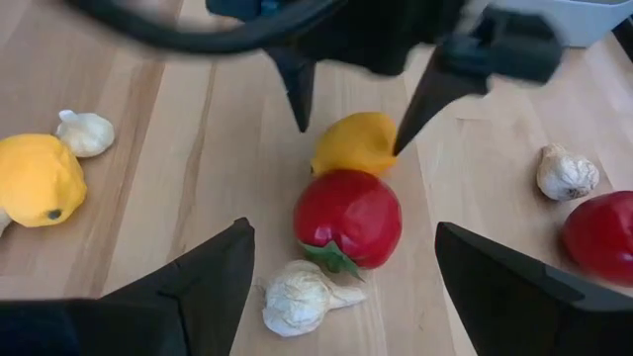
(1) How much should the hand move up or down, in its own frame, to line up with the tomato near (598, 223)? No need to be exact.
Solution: 5 cm down.
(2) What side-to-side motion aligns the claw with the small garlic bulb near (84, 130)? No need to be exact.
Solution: 18 cm to the left.
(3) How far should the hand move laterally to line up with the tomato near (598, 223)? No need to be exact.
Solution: 19 cm to the right.
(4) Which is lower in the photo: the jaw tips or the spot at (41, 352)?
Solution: The spot at (41, 352).
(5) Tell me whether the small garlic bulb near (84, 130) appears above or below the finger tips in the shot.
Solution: Above.
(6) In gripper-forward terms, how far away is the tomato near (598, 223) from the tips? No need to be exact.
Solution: 11 cm.
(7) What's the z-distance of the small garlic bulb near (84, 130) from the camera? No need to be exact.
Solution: 23 cm.
